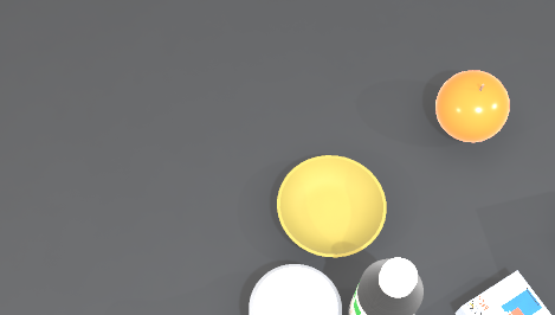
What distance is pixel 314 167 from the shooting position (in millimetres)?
856

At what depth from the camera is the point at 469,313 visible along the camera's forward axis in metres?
0.789

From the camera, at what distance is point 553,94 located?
0.919 meters

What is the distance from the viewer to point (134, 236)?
2.747 ft

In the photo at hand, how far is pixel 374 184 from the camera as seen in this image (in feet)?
2.774

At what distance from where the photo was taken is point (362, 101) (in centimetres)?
90.8

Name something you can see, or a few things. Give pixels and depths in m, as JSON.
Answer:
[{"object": "can", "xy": [295, 312], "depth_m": 0.775}, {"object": "bowl", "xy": [331, 206], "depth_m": 0.853}]

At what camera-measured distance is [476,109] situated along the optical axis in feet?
2.747

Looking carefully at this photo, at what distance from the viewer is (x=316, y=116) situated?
2.949 ft

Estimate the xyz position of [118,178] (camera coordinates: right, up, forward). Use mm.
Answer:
(-159, -21, 862)
